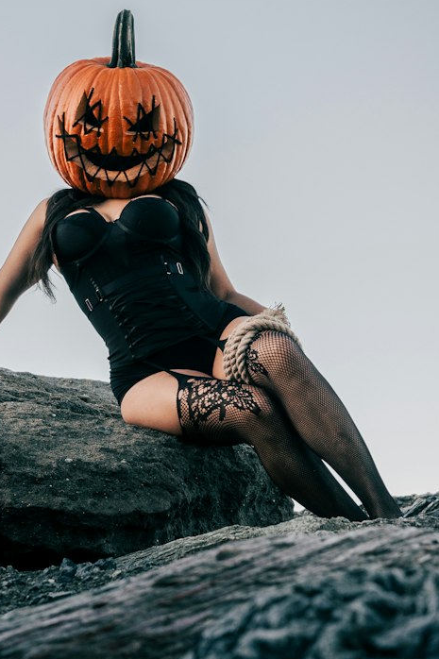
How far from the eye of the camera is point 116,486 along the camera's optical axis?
5.81 metres

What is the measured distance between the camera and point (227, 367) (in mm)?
5891

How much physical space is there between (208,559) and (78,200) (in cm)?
405

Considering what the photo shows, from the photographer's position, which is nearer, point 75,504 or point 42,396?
point 75,504

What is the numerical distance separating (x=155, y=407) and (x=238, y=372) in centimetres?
71

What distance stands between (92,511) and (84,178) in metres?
2.23

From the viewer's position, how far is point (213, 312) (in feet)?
21.1

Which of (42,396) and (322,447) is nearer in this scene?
(322,447)

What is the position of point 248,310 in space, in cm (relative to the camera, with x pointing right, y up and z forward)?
(20, 12, 685)

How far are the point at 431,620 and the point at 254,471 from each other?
16.1ft

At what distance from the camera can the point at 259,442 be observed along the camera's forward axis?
19.2 feet

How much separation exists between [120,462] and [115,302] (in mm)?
1057

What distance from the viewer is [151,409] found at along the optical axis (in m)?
6.30

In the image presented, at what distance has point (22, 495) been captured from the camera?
18.5ft

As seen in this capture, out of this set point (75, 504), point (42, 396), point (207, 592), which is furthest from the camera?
point (42, 396)

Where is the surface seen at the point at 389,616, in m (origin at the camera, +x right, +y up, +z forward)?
(0.37, -0.61, 2.08)

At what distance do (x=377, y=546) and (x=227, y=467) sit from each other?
3690 millimetres

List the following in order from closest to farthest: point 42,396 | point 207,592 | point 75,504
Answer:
1. point 207,592
2. point 75,504
3. point 42,396

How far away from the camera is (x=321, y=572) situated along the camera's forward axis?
103 inches

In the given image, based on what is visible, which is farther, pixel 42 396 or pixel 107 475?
pixel 42 396

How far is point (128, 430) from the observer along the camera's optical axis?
20.8 feet

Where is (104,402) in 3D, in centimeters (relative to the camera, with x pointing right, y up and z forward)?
(-87, -55, 743)

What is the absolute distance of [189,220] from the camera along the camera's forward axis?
22.1 feet
